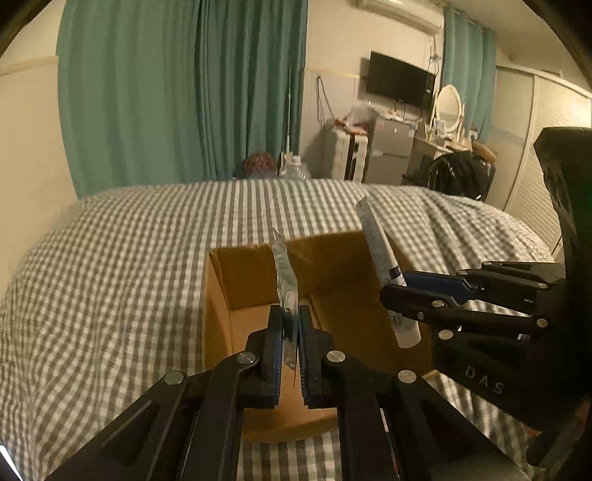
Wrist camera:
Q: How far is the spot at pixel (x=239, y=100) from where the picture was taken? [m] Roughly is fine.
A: It's about 1.78 m away.
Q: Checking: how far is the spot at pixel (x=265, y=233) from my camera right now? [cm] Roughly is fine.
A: Around 42 cm.
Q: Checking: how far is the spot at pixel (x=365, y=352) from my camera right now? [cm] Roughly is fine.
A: 26 cm.
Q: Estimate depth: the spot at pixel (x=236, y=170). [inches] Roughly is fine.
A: 86 in, roughly.
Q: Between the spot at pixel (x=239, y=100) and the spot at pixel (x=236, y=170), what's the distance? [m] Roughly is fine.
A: They're about 0.71 m apart.
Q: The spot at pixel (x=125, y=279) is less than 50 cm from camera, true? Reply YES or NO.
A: YES
